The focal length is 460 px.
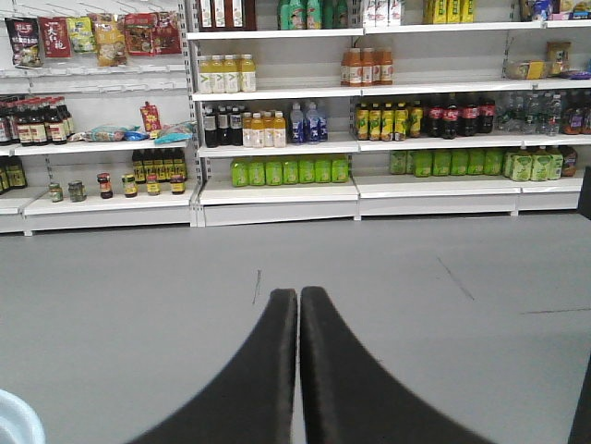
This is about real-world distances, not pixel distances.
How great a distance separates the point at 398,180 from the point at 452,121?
451mm

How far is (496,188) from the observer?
251.8 centimetres

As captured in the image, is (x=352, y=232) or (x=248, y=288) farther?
(x=352, y=232)

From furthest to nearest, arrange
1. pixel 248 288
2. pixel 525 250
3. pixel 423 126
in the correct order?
1. pixel 423 126
2. pixel 525 250
3. pixel 248 288

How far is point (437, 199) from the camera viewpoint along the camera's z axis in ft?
8.274

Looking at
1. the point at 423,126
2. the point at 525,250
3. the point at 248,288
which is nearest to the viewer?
the point at 248,288

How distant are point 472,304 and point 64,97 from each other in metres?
2.432

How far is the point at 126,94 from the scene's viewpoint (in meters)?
2.689

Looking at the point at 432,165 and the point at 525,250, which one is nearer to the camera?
the point at 525,250

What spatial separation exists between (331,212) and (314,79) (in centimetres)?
79.6

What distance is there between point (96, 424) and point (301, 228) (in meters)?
1.443

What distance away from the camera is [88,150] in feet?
8.057

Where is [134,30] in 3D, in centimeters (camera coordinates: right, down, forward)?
(-87.7, -98.2, 255.1)

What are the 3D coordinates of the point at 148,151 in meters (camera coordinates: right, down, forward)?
(-0.857, -0.332, 2.718)

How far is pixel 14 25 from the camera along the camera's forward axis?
249.4 centimetres

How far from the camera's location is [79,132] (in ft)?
8.746

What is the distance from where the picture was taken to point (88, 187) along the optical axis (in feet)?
9.129

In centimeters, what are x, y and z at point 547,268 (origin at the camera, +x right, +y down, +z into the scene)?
(111.5, 26.9, 201.7)

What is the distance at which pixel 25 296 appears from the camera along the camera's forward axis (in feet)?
6.461

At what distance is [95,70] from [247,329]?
1808 mm

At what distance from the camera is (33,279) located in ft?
6.900

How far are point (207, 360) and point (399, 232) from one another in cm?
128.4
